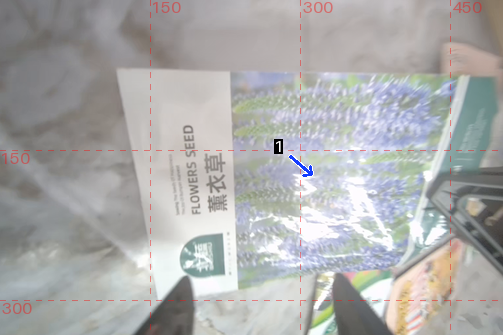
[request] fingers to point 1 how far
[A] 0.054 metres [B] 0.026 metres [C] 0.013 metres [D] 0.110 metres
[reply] A
